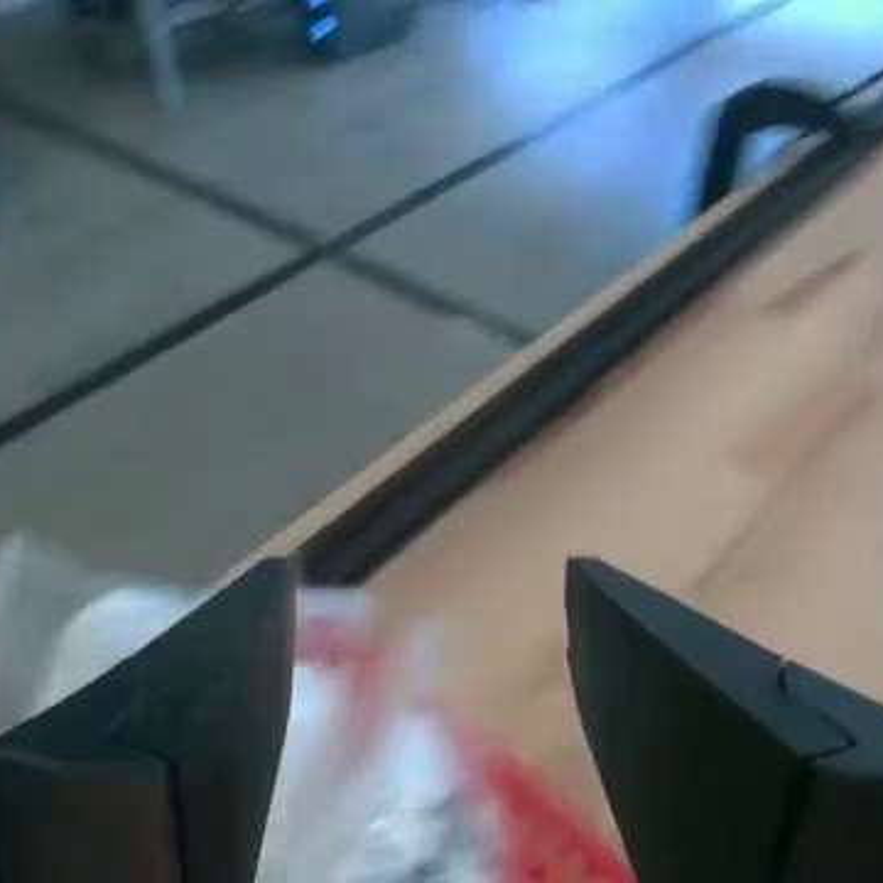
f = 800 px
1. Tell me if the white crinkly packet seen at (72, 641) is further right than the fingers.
No
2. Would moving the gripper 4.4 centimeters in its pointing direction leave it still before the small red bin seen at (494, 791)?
Yes
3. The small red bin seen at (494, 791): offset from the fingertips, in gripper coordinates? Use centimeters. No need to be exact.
You'd move 2 centimeters right, 9 centimeters down and 6 centimeters forward.
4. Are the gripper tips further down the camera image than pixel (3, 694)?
No.
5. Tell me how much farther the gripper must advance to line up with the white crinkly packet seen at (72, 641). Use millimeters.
56 millimeters in the pointing direction.
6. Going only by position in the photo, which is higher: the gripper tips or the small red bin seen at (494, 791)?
The gripper tips are higher in the photo.
